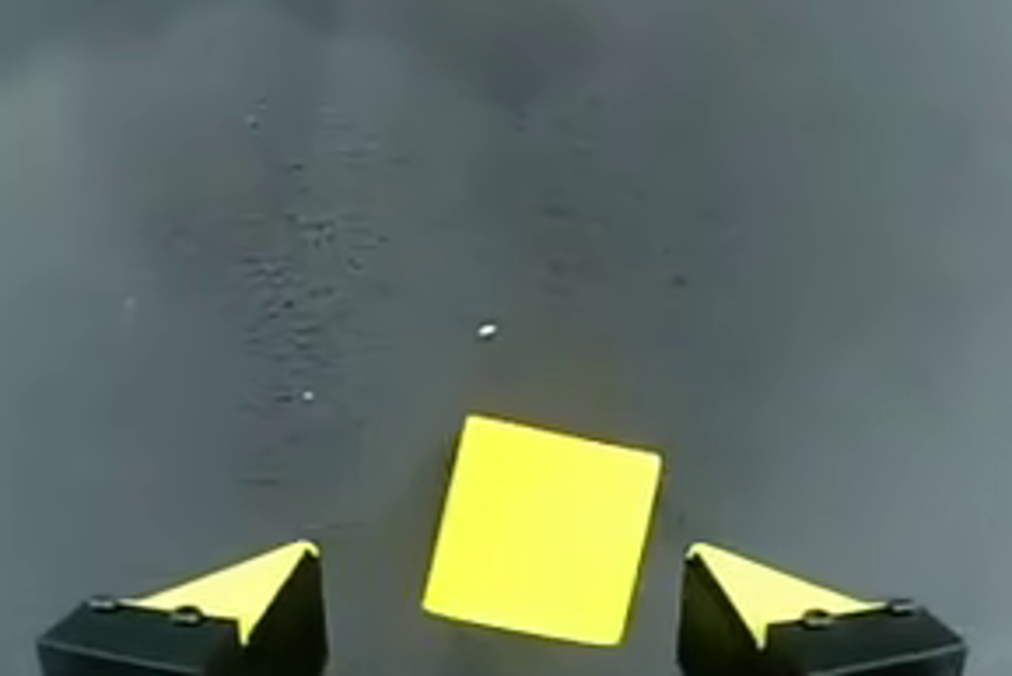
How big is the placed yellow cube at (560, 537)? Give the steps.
Real span ≈ 3.0 cm
Edge pixels: (442, 512), (638, 554)
Span in the image = √((638 - 442)² + (554 - 512)²) = 200 px
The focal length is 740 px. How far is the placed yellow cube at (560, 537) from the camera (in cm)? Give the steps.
Distance from the camera = focal length × real span / span in the image = 740 × 3.0 / 200 = 11.1 cm
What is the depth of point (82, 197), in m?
0.139
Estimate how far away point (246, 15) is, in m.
0.152
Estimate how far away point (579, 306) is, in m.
0.143
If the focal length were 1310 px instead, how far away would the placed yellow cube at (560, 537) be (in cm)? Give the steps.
Distance from the camera = focal length × real span / span in the image = 1310 × 3.0 / 200 = 19.6 cm
